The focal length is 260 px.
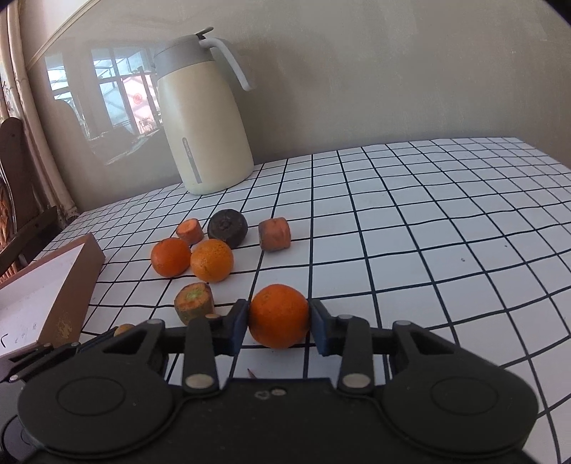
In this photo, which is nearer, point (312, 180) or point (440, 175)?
point (440, 175)

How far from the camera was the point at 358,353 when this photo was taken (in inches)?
2.73

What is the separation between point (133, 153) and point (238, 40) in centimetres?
35.4

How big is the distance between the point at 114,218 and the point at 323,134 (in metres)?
0.455

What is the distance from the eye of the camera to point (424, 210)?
0.803 ft

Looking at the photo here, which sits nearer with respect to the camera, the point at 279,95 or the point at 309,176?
the point at 309,176

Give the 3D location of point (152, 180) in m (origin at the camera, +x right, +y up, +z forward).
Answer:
(-0.305, 0.148, 0.578)

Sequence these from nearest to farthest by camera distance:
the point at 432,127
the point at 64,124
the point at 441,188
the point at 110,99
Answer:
the point at 441,188, the point at 432,127, the point at 110,99, the point at 64,124

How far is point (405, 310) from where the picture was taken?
6.23 inches

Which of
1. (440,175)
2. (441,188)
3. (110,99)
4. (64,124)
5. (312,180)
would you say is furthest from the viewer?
(64,124)

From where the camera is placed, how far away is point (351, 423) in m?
0.043

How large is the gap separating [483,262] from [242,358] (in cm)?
19.6

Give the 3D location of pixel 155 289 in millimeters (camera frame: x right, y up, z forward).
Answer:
(-124, -47, 243)

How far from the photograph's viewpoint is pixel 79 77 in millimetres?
431

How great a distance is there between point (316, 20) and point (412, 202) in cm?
37.8

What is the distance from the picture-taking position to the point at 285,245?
24.0cm

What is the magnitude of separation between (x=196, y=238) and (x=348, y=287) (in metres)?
0.183

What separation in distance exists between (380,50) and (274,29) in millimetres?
199

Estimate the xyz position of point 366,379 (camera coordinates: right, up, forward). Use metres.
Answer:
(0.021, -0.034, 0.057)

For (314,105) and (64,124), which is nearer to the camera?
(314,105)

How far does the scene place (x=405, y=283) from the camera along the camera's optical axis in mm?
177

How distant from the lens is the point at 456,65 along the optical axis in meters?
0.347

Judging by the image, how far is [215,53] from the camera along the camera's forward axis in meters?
0.369
